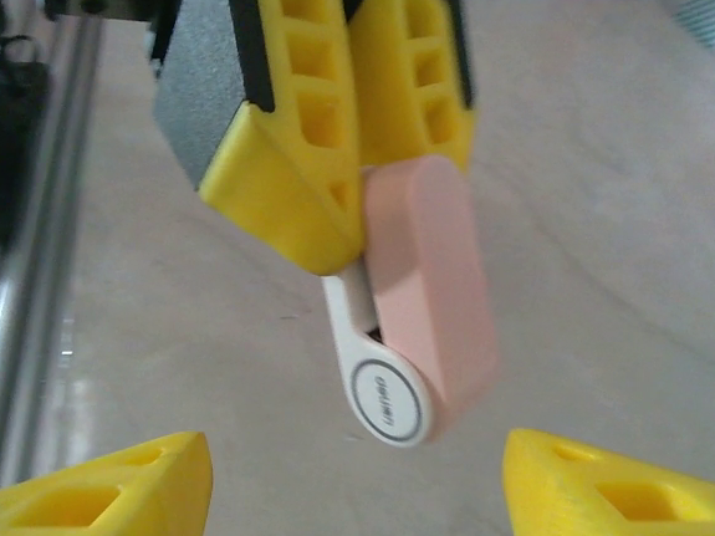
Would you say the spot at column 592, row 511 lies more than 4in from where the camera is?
Nope
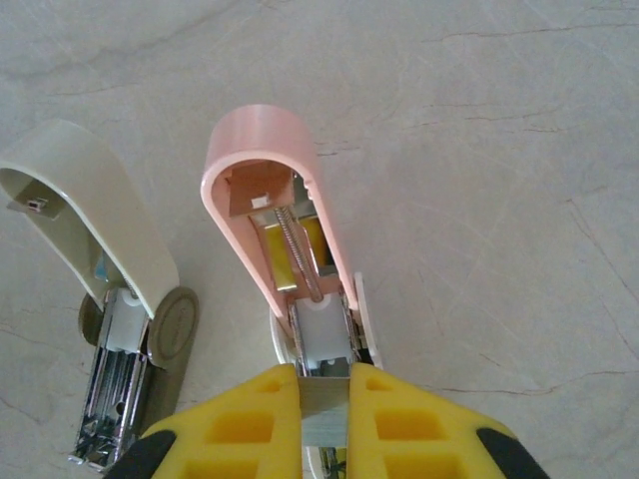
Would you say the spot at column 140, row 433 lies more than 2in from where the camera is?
Yep
